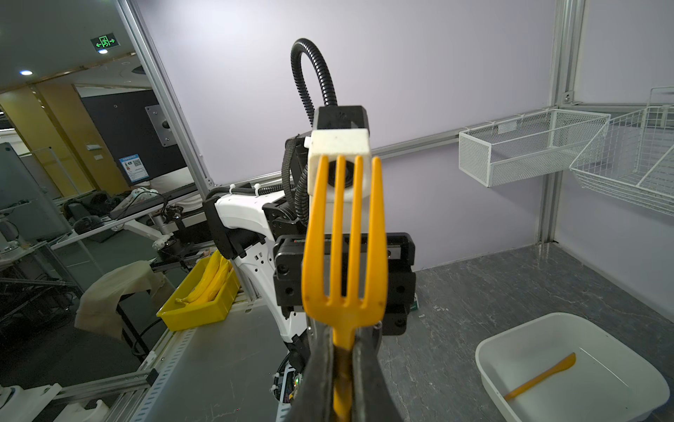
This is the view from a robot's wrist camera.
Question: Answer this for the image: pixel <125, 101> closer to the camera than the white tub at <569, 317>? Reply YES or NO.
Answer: NO

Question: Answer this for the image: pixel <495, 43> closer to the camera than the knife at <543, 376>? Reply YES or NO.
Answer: NO

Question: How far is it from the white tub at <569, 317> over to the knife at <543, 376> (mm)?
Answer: 124 mm

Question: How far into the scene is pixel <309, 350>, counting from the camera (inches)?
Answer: 18.4 in

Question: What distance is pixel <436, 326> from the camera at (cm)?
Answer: 59.5 cm

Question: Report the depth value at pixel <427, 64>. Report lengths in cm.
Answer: 61.9 cm

